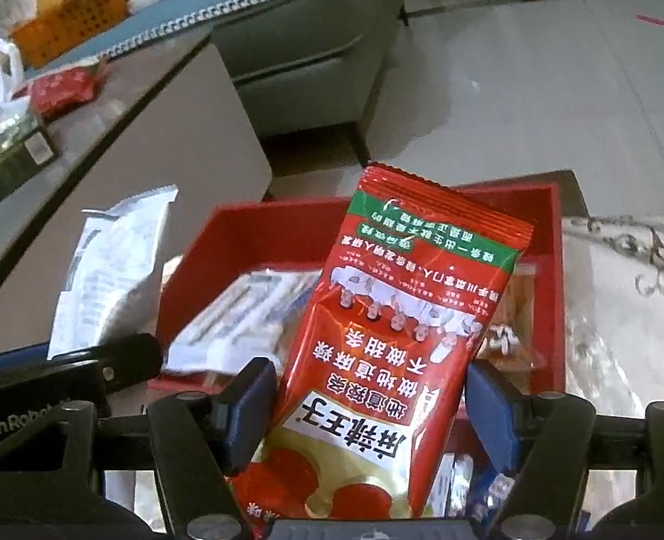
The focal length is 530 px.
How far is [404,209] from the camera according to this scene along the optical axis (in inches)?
6.27

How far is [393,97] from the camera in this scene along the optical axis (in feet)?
4.181

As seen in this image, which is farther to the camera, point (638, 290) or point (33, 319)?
point (33, 319)

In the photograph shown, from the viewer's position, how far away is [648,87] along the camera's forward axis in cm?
98.3

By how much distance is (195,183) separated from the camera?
721 mm

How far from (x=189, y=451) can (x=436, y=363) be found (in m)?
0.083

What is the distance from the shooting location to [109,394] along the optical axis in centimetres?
17.0

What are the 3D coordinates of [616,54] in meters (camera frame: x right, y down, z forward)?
(0.714, -0.546, 1.127)

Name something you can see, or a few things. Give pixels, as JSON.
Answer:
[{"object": "green band", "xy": [446, 238]}]

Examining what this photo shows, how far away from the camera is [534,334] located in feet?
1.043

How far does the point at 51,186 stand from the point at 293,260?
0.270 meters

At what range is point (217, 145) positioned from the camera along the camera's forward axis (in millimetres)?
774

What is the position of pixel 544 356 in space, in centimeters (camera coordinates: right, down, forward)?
(12.3, 5.1, 28.8)

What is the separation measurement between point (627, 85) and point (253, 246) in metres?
0.989

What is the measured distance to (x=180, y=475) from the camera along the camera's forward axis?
0.230 feet

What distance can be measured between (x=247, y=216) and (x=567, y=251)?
0.872 feet

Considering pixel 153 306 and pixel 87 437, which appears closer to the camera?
pixel 87 437

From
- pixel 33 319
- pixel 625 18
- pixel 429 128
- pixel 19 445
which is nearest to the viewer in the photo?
pixel 19 445
